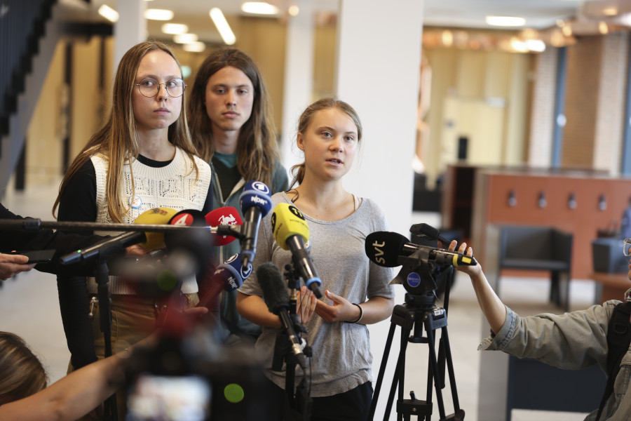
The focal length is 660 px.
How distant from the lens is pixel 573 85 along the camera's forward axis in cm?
1311

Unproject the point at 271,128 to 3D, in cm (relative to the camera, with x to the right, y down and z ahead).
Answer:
(-18, -33, 266)

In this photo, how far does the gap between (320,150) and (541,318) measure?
0.82 m

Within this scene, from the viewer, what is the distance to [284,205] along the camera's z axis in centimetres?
150

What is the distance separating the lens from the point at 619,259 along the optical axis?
5.97 meters

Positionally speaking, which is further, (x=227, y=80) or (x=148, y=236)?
(x=227, y=80)

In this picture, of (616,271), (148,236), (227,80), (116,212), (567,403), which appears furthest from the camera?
(616,271)

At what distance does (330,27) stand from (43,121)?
311 inches

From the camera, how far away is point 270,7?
1183cm

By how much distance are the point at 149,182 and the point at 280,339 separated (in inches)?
29.8

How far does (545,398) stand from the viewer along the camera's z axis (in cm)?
308

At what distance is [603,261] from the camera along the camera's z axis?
5992mm

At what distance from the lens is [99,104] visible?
19516 millimetres

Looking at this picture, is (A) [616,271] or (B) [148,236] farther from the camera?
(A) [616,271]

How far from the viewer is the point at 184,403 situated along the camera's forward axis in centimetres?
122

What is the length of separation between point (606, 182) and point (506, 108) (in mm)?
8217

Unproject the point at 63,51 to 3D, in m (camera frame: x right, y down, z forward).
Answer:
(-6.87, -4.33, 18.02)

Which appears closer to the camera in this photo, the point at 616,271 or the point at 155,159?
the point at 155,159

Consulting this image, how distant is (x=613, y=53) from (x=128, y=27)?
8859 mm

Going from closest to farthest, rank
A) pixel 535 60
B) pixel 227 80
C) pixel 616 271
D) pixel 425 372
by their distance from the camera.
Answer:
pixel 227 80 < pixel 425 372 < pixel 616 271 < pixel 535 60

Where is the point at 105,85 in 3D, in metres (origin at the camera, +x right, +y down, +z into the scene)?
(-0.84, -0.50, 2.64)

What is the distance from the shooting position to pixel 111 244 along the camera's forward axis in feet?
4.34

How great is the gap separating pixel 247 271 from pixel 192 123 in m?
1.39
